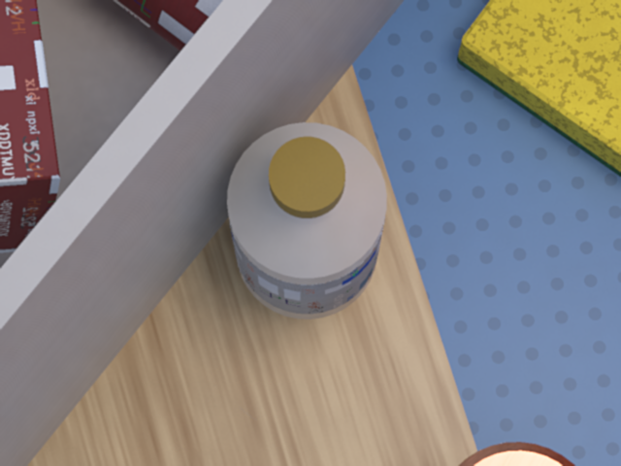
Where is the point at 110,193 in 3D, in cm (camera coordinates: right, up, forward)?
(-7.0, 1.4, 66.5)

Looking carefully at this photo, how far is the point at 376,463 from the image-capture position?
2.836 ft

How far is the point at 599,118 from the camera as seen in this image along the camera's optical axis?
2.838ft

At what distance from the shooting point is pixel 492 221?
0.89 meters

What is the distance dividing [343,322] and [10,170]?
208 millimetres

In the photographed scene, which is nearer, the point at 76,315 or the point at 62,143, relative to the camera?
the point at 76,315

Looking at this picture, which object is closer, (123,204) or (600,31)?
(123,204)

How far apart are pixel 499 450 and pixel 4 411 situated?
19.4 centimetres

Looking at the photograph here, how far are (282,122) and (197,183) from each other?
0.09m

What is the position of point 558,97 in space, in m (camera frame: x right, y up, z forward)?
(0.113, 0.062, 0.867)

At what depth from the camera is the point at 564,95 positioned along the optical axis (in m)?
0.87

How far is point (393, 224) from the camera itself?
88.7 cm

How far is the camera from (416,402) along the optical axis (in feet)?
2.85

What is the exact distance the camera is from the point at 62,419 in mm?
864

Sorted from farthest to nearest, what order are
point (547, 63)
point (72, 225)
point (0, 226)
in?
point (547, 63)
point (0, 226)
point (72, 225)

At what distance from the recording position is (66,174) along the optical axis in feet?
2.92

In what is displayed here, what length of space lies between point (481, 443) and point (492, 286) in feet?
0.24
